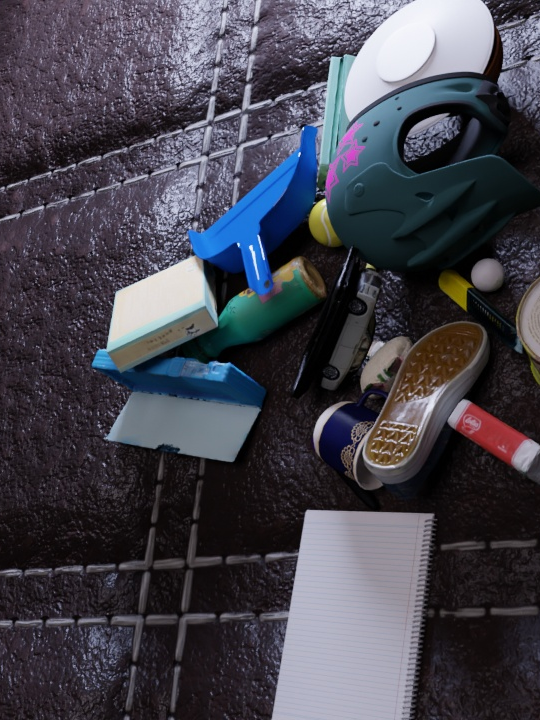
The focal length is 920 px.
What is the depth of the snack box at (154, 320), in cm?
125.5
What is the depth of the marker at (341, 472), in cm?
110.5
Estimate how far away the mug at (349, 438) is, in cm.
107.0
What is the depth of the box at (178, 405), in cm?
122.6
